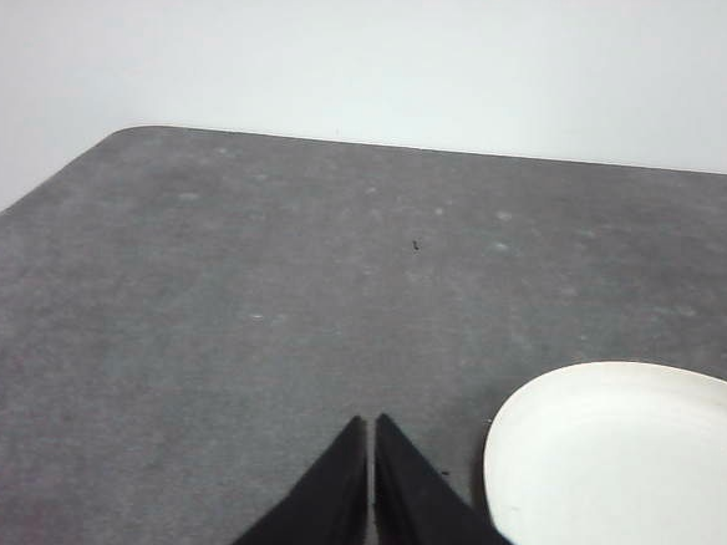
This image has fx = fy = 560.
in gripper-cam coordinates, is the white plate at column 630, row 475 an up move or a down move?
down
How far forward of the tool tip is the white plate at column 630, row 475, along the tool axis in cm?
12.8
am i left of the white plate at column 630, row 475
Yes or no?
yes
